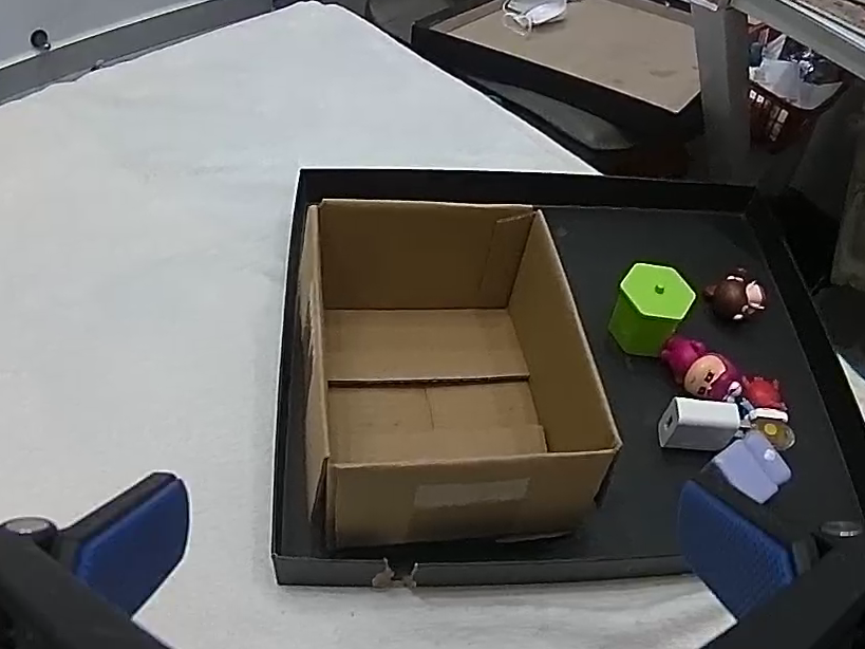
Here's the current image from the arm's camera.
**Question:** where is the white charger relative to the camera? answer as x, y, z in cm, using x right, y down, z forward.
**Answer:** (16.9, 8.5, 49.2)

